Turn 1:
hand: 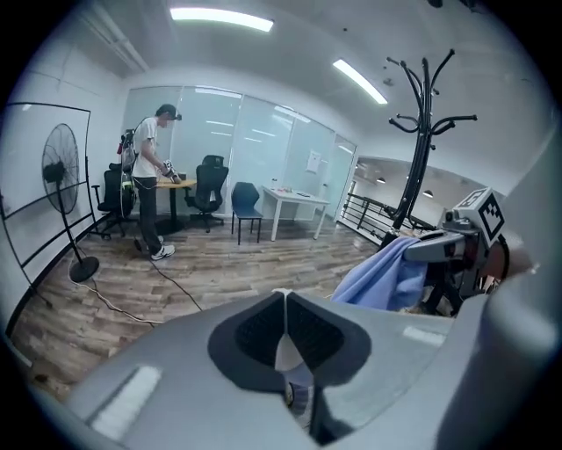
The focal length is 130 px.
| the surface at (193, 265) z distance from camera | 124 centimetres |
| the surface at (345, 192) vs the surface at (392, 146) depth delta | 130 centimetres |
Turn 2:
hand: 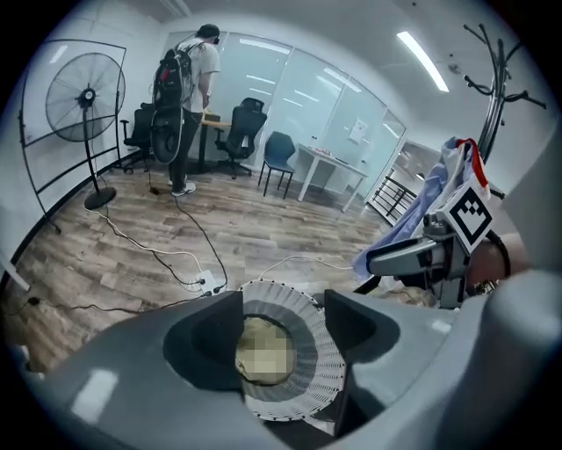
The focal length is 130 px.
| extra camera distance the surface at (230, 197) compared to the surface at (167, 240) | 68 centimetres |
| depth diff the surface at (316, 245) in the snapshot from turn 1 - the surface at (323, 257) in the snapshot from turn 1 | 30 centimetres |
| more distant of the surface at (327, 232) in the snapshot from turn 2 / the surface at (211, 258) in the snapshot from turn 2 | the surface at (327, 232) in the snapshot from turn 2 |
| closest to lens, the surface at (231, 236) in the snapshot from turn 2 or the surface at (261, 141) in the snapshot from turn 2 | the surface at (231, 236) in the snapshot from turn 2 |
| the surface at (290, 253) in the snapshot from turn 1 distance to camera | 188 centimetres |
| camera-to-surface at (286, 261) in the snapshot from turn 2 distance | 103 centimetres |
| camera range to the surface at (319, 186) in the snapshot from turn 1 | 315 centimetres |
